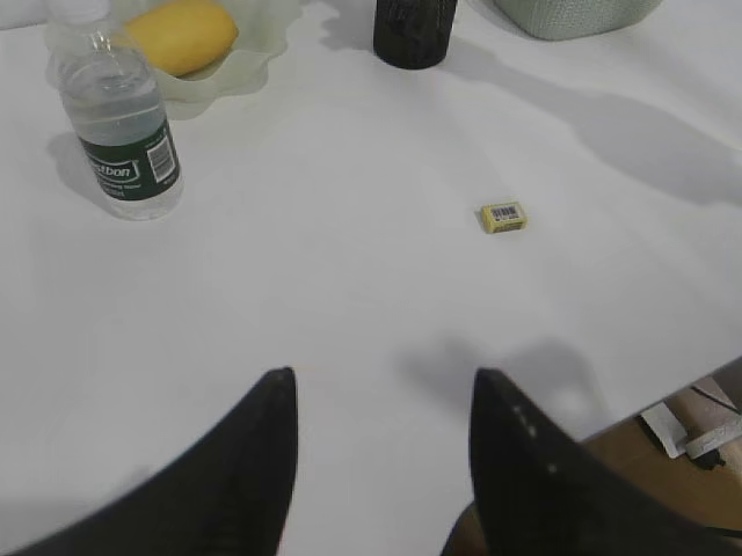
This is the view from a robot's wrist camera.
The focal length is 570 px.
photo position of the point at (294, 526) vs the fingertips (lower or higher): Lower.
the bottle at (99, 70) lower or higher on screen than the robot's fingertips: Higher.
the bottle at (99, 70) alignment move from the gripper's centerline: Left by 17 centimetres; up by 5 centimetres.
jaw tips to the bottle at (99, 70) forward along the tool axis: 26 centimetres.
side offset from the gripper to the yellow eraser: Right by 10 centimetres.
